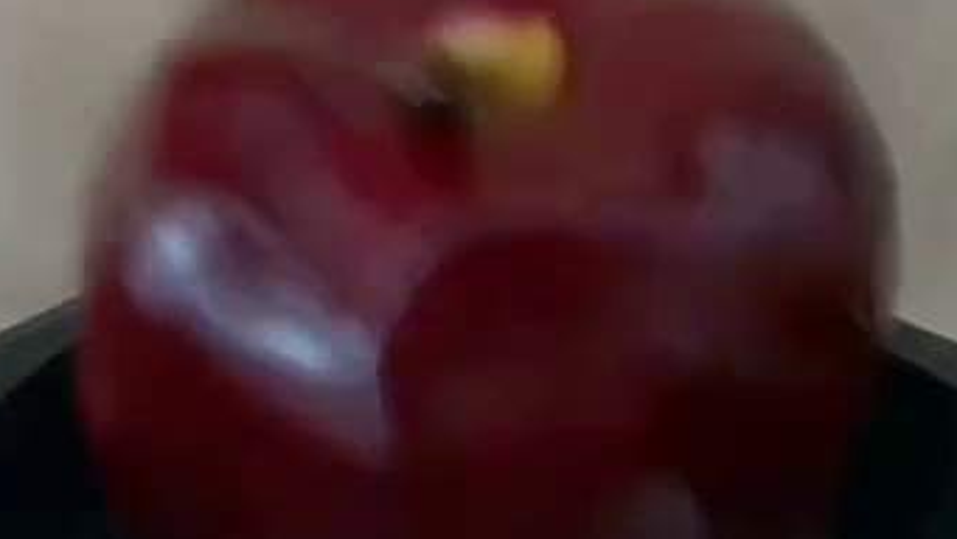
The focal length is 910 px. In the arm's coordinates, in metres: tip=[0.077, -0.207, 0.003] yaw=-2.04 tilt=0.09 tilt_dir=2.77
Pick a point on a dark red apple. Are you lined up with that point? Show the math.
Dark red apple: at (489, 290)
Where the gripper would land: (465, 329)
Offset right in the picture ≈ -0.002 m
Offset up in the picture ≈ 0.029 m
Picture right, in the arm's axes = (cos(yaw), sin(yaw)) = (cos(-2.04), sin(-2.04)) = (-0.452, -0.892)
Picture up, in the arm's axes = (-sin(yaw), cos(yaw)) = (0.892, -0.452)
Move = offset right · picture right + offset up · picture up = -0.002 · (-0.452, -0.892) + 0.029 · (0.892, -0.452) = (0.027, -0.011) m
Goal = tip + move = (0.077, -0.207) + (0.027, -0.011) = (0.104, -0.218) m
Length of the move = √(0.027² + (-0.011)²) = 0.029 m
Lined up (within 0.02 m)? 0.029 ≥ 0.02, so no
